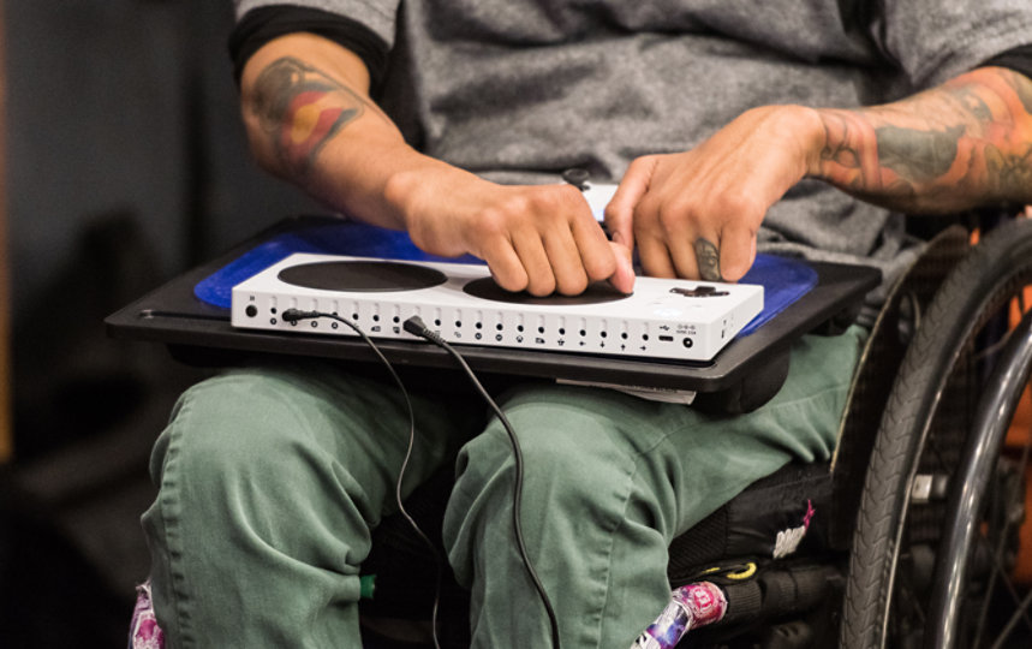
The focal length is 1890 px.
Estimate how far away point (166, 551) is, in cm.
105.7
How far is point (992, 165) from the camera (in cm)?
126.2
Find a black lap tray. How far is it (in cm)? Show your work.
Position in the image: (717, 373)
Endpoints: (111, 325), (849, 307)
Size in pixels = √((849 − 111)² + (325 − 307)²) = 738 px
True size ≈ 42.0 cm
Depth = focal length × true size / size in pixels = 1890 × 42.0 / 738 = 107.6 cm
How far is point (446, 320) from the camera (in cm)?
104.8
